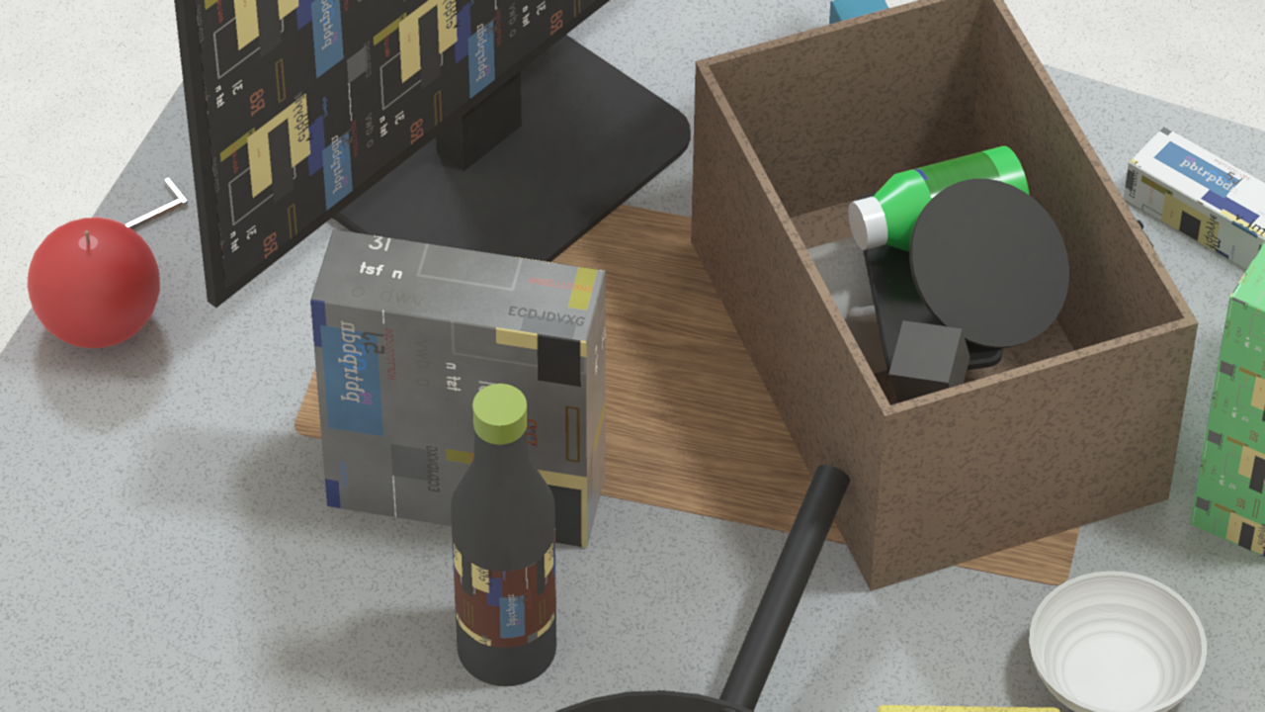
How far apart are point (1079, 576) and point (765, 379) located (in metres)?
0.26

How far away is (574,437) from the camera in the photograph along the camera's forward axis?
2.52 metres

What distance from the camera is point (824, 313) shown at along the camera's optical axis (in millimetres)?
2515

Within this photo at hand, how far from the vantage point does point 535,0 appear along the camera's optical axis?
271.9cm

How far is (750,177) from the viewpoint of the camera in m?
2.59

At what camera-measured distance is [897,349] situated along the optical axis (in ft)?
8.26

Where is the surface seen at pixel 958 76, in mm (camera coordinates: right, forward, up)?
(209, 2729, 179)

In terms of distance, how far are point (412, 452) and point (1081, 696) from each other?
0.43m

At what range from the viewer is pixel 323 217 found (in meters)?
2.66

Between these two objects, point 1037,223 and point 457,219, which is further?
point 457,219

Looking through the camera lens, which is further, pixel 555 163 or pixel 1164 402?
pixel 555 163

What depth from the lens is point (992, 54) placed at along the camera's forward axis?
269.7 cm

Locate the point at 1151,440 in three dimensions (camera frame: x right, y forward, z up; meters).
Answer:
(0.314, 2.576, -0.051)

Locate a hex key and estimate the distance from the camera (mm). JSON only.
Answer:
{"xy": [162, 210], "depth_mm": 2774}

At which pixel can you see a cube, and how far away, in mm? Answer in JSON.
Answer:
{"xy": [928, 360], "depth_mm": 2511}

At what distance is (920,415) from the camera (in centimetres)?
246.8

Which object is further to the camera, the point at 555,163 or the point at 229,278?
the point at 555,163

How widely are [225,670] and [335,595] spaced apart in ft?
0.28

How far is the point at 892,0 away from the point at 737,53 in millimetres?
1386
